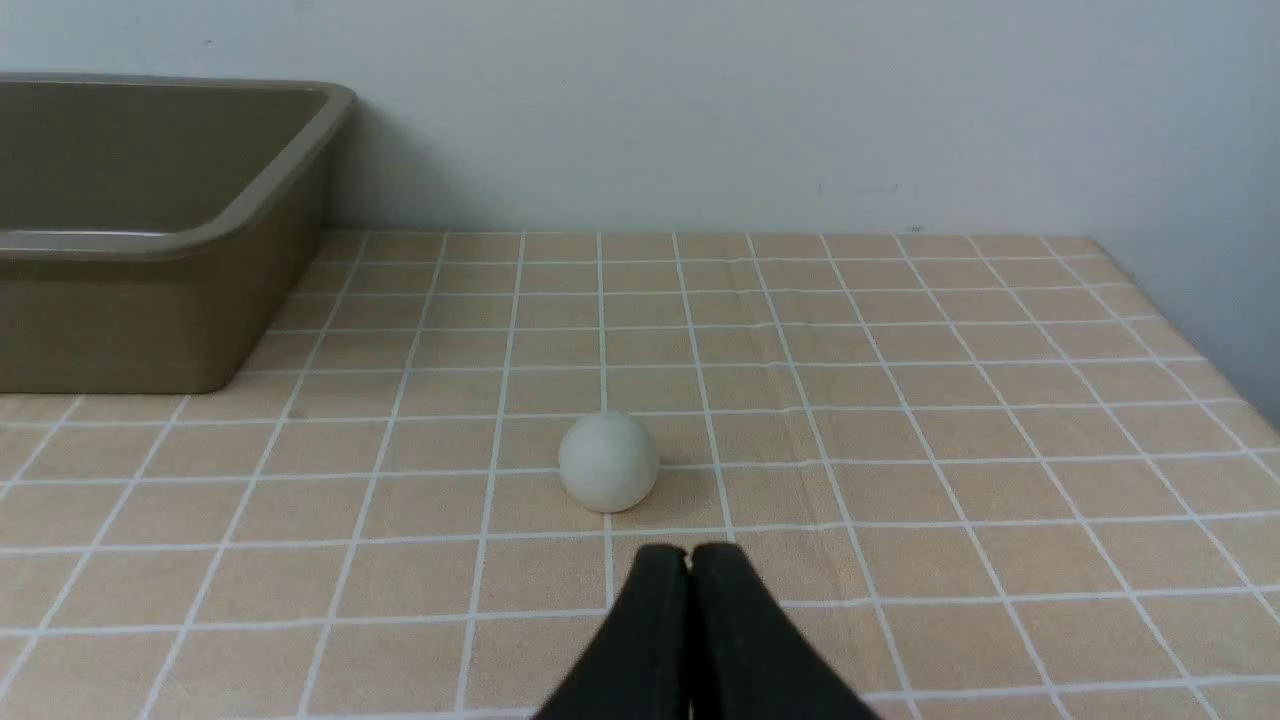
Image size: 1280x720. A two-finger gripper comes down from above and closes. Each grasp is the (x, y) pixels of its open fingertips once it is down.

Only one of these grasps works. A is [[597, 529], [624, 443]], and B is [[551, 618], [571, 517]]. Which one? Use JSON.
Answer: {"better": "A", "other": "misses"}

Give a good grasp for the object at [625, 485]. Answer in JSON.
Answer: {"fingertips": [[511, 486], [704, 491]]}

